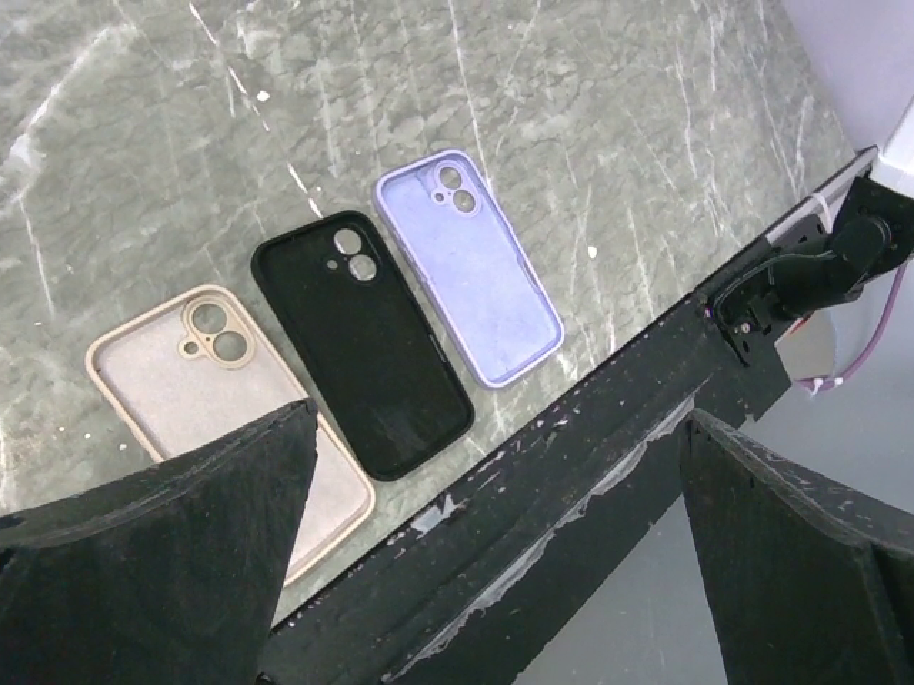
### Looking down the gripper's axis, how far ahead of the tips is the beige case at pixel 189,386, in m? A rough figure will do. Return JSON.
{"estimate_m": 0.10}

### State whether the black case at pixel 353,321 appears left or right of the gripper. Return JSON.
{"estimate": "left"}

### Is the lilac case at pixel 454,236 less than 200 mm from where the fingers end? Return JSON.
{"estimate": false}

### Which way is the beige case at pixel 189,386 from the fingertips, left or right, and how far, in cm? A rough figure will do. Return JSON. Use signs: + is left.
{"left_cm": 16}

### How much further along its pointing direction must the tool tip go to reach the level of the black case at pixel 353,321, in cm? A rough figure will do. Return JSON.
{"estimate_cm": 16}

